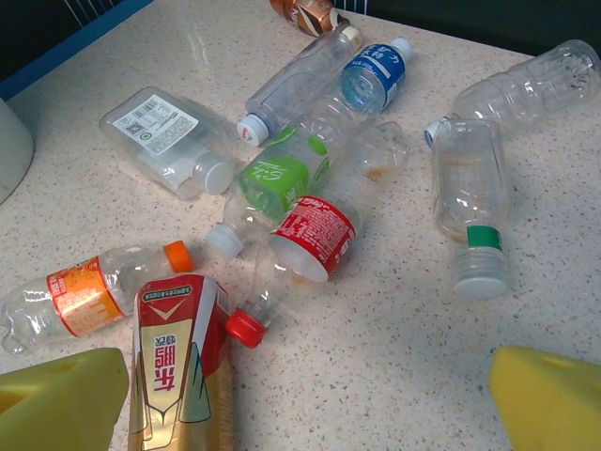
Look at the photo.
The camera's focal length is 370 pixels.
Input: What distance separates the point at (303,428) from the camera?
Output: 10.8 inches
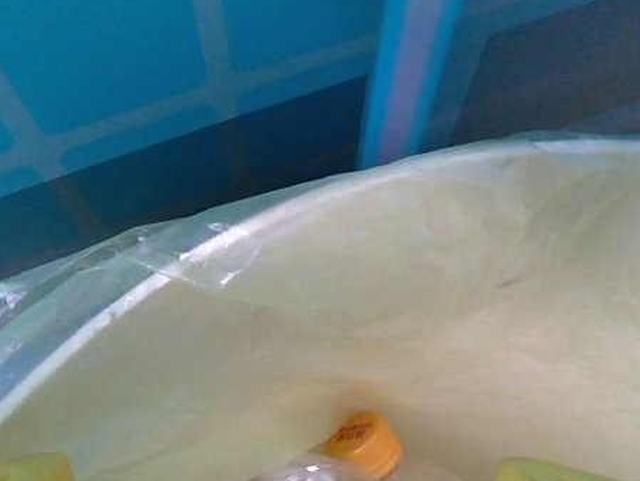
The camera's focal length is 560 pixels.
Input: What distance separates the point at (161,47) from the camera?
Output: 3.8 inches
